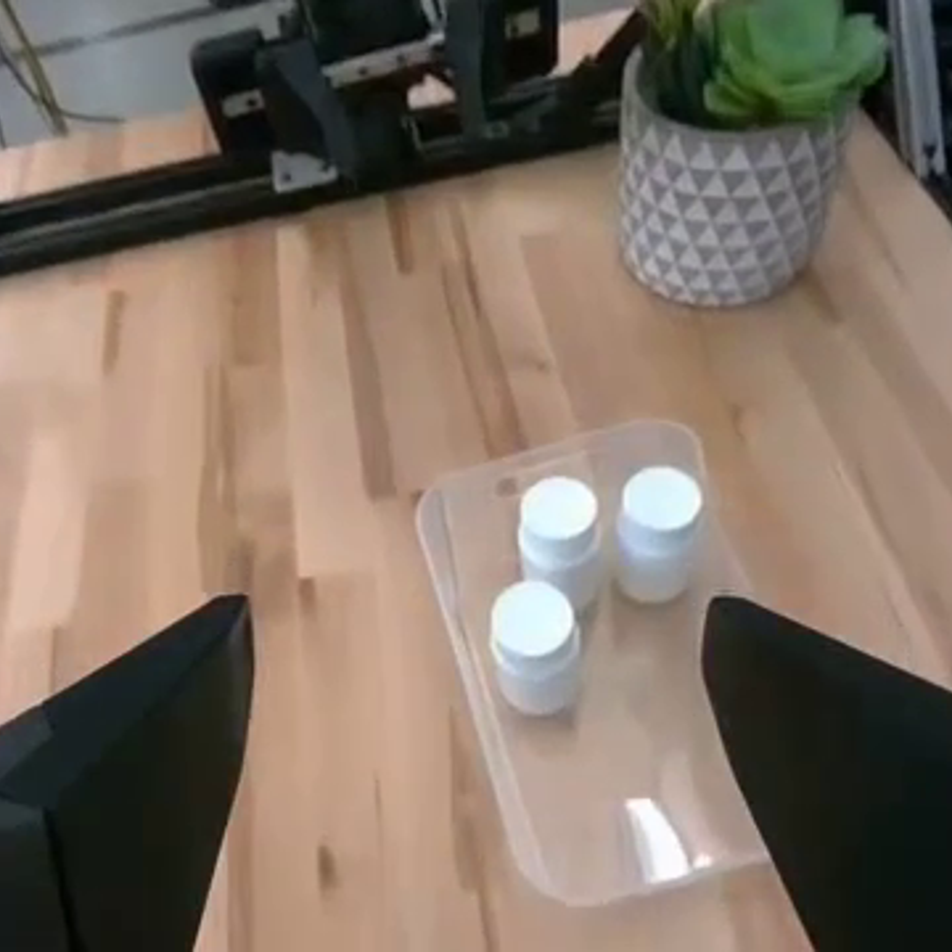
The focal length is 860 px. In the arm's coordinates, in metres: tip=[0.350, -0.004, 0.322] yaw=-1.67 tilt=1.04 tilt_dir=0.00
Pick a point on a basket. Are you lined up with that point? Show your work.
Basket: at (609, 665)
Where the gripper would land if it went straight down: below the picture
Error right in the picture ~ 0.047 m
Error up in the picture ~ 0.172 m
Picture right, in the arm's axes = (cos(yaw), sin(yaw)) = (cos(-1.67), sin(-1.67)) = (-0.099, -0.995)
Picture up, in the arm's axes = (-sin(yaw), cos(yaw)) = (0.995, -0.099)
Move = error right * picture right + error up * picture up = 0.047 * (-0.099, -0.995) + 0.172 * (0.995, -0.099) = (0.166, -0.064) m
Target = tip + move = (0.350, -0.004) + (0.166, -0.064) = (0.516, -0.068) m
Distance to move = sqrt(0.166**2 + (-0.064)**2) = 0.178 m
Lined up (within 0.02 m)? 0.178 >= 0.02, so no
